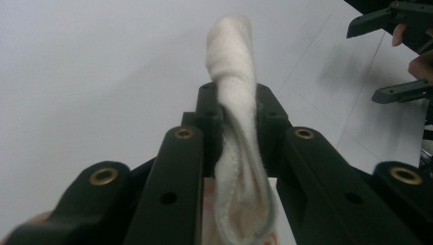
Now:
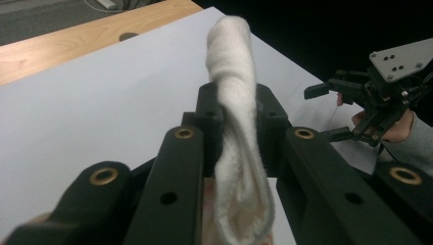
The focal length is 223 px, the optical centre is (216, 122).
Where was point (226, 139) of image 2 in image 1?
moved
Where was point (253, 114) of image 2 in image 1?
moved
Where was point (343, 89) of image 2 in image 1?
[411, 18]
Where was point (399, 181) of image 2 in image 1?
on the gripper
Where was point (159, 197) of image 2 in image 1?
on the gripper
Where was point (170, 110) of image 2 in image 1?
[146, 54]
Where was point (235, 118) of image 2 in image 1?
moved
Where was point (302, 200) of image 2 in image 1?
on the gripper
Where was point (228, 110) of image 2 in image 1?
moved
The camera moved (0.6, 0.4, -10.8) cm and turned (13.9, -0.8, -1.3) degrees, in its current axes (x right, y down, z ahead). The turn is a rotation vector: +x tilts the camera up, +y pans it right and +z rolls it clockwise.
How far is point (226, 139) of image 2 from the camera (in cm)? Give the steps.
Same point in image 1: it moved, so can't triangulate
Depth by eye ≈ 9.5 cm
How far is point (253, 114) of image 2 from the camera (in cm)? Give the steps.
Same point in image 1: it moved, so can't triangulate
Depth by eye ≈ 9.7 cm
